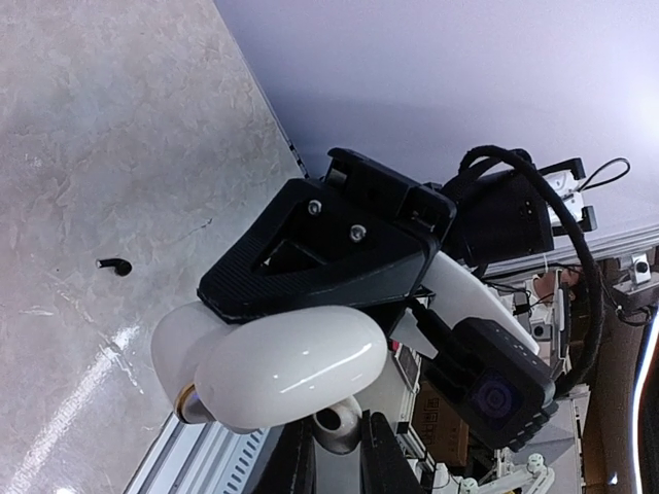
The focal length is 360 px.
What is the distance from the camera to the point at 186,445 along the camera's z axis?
296mm

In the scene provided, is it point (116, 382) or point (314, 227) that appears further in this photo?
point (116, 382)

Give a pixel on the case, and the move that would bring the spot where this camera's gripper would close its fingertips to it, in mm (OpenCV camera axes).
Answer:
[123, 268], offset (-181, -33, 187)

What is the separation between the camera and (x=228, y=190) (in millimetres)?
433

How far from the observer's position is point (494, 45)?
469 mm

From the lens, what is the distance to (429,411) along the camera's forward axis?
2.742 metres

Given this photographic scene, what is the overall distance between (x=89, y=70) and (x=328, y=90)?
0.408 meters

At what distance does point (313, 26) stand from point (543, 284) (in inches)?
26.52

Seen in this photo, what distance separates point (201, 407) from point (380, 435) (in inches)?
1.65

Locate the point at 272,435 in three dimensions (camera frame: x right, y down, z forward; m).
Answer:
(-0.071, 0.230, 0.401)

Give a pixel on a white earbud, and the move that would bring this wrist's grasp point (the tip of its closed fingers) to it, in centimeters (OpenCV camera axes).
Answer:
(337, 425), offset (0.0, -0.7, -1.1)

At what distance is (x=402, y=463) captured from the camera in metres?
0.066

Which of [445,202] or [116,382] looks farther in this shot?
[116,382]

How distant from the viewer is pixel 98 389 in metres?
0.238

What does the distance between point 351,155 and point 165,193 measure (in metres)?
0.261

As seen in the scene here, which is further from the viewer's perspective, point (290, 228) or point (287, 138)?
point (287, 138)

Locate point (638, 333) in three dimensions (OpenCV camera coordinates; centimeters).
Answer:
(347.3, 97.3, 298.6)

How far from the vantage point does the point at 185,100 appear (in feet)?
1.284

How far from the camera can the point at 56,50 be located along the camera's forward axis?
237 millimetres
